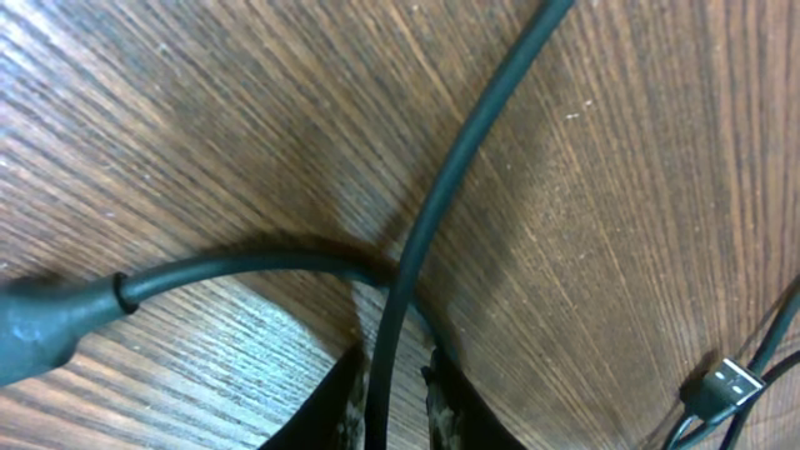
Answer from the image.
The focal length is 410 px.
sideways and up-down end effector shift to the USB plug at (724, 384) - 0.12 m right, then 0.05 m down
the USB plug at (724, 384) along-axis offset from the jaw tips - 0.04 m
